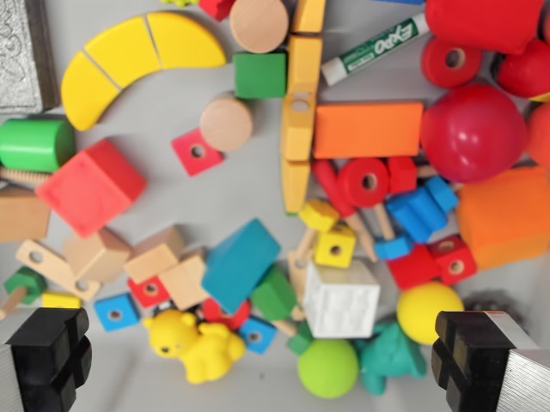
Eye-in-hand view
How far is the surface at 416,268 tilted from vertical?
51 deg.

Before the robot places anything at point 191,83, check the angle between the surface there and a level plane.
0 deg.

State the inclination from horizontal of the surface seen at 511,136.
26 deg.

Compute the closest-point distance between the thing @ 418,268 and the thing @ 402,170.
5.8 centimeters.

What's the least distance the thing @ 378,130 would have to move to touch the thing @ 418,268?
8.7 centimeters.

